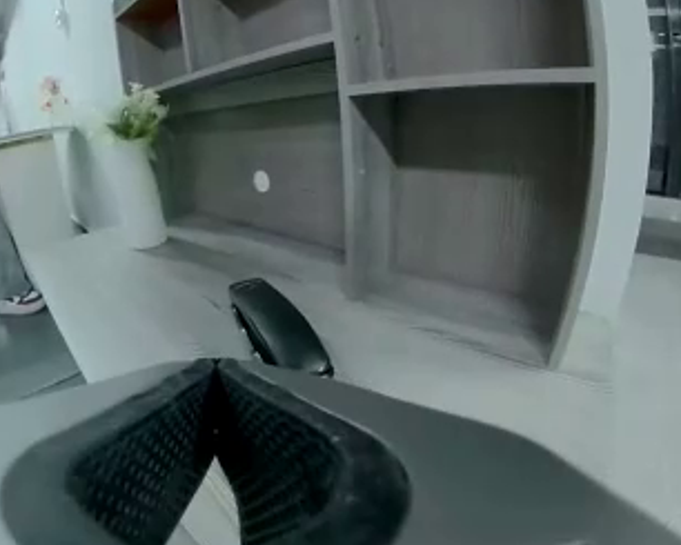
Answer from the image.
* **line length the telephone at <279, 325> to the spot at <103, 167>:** 53.5 inches
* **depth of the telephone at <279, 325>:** 12.4 inches
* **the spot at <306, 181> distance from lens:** 23.7 inches
